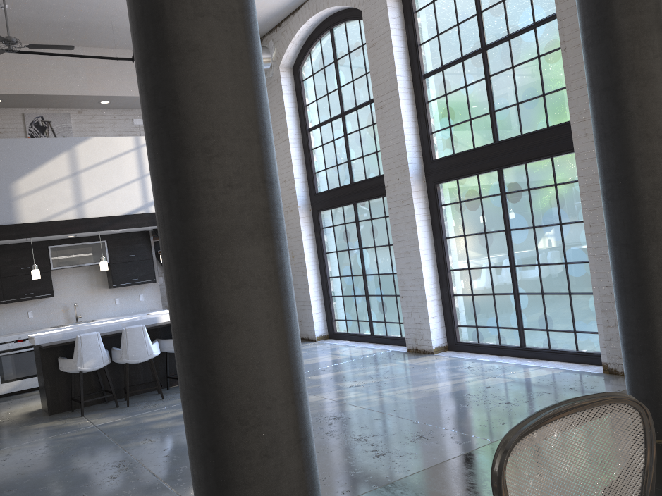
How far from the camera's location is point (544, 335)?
6981 mm

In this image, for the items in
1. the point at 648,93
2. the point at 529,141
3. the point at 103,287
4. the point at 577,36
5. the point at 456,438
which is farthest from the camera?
the point at 103,287

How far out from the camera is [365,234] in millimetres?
9671

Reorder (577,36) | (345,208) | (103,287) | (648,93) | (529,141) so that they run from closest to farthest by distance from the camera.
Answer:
(648,93) < (577,36) < (529,141) < (345,208) < (103,287)

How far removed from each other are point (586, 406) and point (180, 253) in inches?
60.7

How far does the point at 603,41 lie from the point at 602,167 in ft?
2.70

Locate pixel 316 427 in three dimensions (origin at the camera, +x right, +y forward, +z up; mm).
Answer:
(-131, 5505, -1584)

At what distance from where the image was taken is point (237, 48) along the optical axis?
2458 mm

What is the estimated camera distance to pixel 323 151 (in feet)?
34.1

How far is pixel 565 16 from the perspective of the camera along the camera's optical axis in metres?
5.96

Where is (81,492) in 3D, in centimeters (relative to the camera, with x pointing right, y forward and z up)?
(-185, 464, -182)

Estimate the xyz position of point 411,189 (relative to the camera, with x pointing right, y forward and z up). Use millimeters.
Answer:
(1046, 8140, 757)

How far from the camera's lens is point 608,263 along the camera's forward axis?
19.2 feet

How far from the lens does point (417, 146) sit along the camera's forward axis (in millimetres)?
8236

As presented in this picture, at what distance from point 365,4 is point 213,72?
6.72 meters

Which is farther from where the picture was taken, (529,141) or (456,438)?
(529,141)

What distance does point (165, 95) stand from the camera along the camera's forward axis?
2408 millimetres

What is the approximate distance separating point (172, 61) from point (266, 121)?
43cm

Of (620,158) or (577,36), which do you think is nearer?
(620,158)

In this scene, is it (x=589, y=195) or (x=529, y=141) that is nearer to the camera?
(x=589, y=195)

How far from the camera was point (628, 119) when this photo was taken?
13.3 feet

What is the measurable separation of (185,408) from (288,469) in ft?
1.56

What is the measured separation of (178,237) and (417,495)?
2315 millimetres
